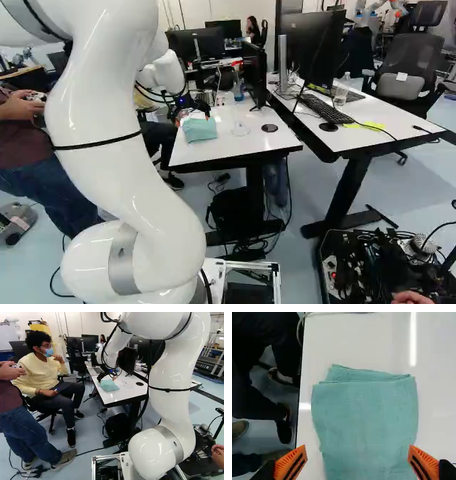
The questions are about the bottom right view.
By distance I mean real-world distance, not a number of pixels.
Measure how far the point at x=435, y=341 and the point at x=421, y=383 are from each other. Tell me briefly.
Somewhere around 10 cm.
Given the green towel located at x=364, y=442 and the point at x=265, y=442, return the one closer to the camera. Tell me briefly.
The green towel located at x=364, y=442, I think.
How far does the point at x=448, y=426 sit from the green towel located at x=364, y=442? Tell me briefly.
It comes to 17 cm.
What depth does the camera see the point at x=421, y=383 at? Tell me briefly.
Depth: 25 cm.
